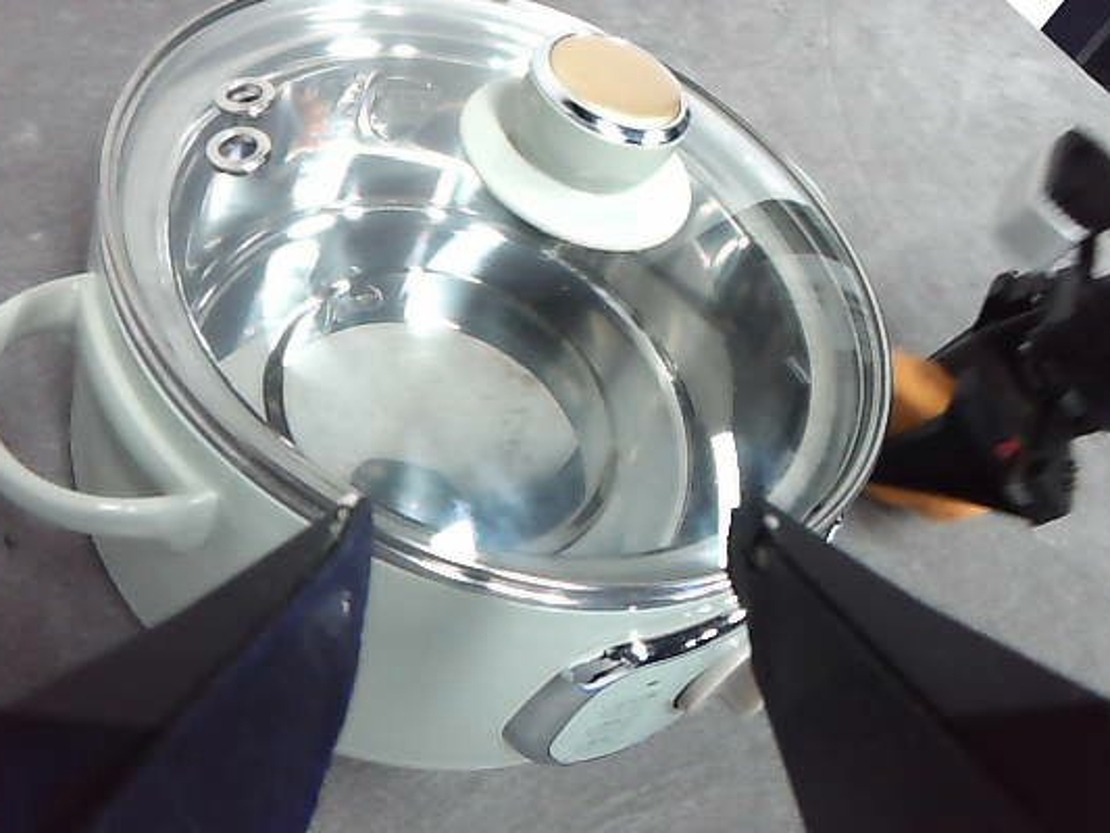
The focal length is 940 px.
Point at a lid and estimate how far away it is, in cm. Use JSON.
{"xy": [367, 178], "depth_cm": 34.1}
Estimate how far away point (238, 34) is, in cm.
29.2
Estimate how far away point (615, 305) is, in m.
0.370
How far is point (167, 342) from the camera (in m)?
0.217
